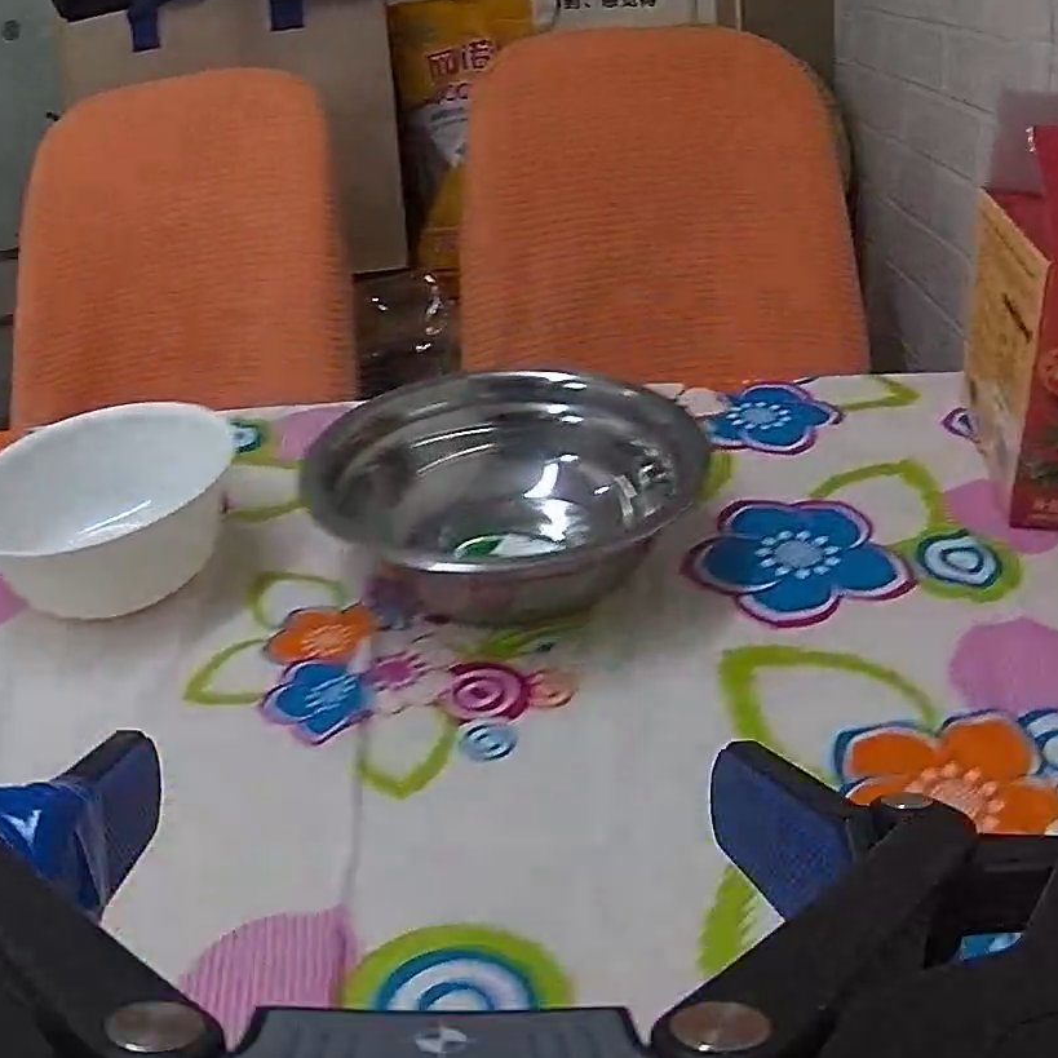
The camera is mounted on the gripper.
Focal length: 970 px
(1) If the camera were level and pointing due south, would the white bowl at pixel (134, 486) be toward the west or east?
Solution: east
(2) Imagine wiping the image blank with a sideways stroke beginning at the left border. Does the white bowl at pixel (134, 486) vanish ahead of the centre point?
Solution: yes
